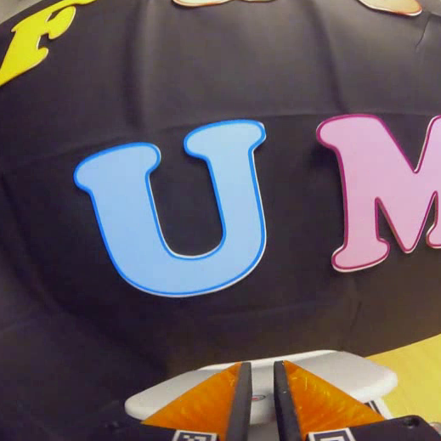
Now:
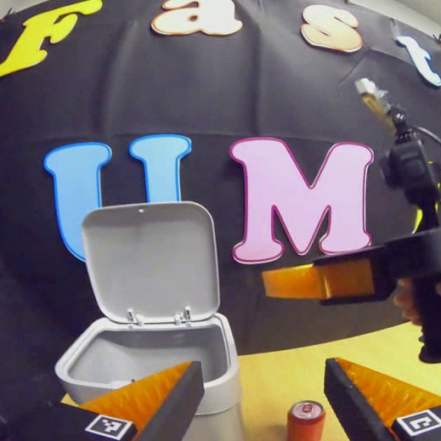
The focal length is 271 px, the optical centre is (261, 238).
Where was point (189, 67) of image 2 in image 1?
[237, 39]
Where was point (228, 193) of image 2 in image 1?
[319, 188]
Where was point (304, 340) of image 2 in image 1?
[402, 340]
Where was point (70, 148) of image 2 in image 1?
[105, 154]
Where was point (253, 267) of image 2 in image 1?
[355, 274]
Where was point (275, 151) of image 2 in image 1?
[371, 130]
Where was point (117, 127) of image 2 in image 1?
[162, 120]
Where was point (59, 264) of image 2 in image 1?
[118, 290]
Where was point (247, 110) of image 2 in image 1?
[326, 82]
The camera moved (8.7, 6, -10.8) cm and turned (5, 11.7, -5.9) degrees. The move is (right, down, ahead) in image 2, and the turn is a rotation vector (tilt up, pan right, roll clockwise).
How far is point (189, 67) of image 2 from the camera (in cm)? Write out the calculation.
In image 1: (237, 39)
Lens distortion: too large to triangulate
Depth ~ 49.5 cm
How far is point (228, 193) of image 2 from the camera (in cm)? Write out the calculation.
In image 1: (319, 188)
Lens distortion: too large to triangulate
Depth ~ 57.2 cm
